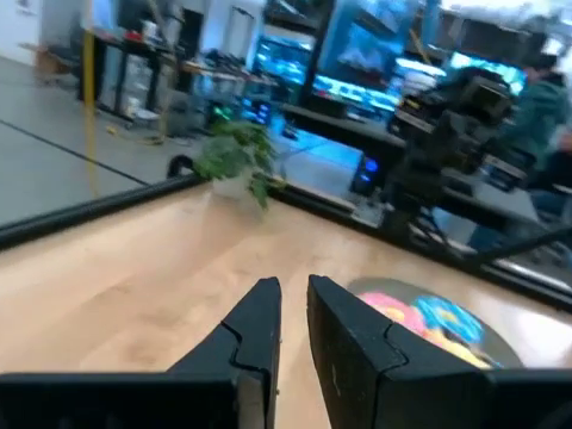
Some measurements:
The surface at x=436, y=23 nearer to the lens than the surface at x=129, y=287? Answer: No
Which of these two is further from the camera: the surface at x=392, y=361, the surface at x=435, y=290? Use a full sentence. Answer: Comparing the surface at x=392, y=361 with the surface at x=435, y=290, the object at greater depth is the surface at x=435, y=290.
Estimate how far from the lens the surface at x=14, y=180 is. A rough figure will do. Use a full sentence. Answer: Measured from the camera, the surface at x=14, y=180 is 7 feet away.
Given 20 feet, is the surface at x=560, y=17 nearer the camera than that? Answer: Yes
Need depth of the surface at x=79, y=129 from the camera. A rough figure will do. Use a full sentence. Answer: From where the picture was taken, the surface at x=79, y=129 is about 11 feet away.
From the surface at x=14, y=180, how far is the surface at x=129, y=287? A rough figure will do. Use a full sentence. Answer: The surface at x=14, y=180 and the surface at x=129, y=287 sit about 7 feet from each other.
How far from the surface at x=392, y=361 is the surface at x=560, y=17? A rough figure will do. Reply in plain English. Answer: Straight-line distance, the surface at x=560, y=17 to the surface at x=392, y=361: 15 feet.
